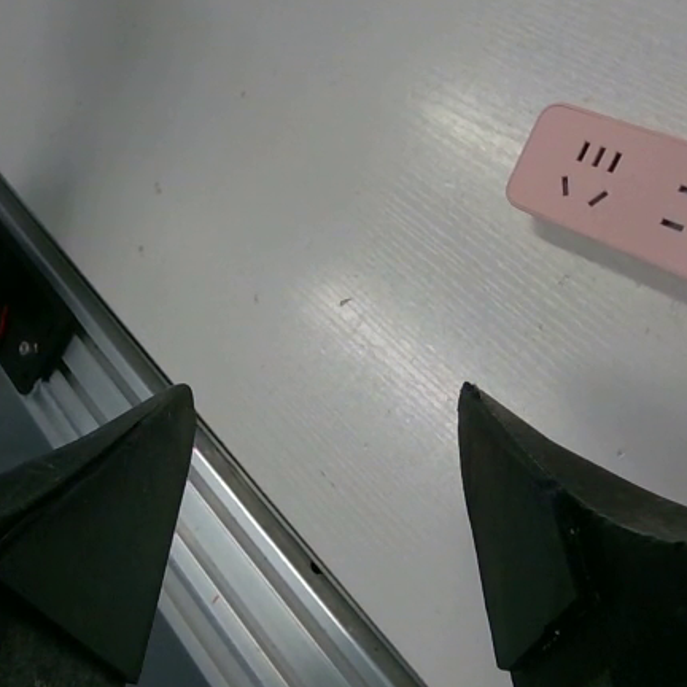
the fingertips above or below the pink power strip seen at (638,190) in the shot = below
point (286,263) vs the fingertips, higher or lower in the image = higher
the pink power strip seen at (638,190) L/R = right
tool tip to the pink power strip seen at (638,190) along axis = 103 mm
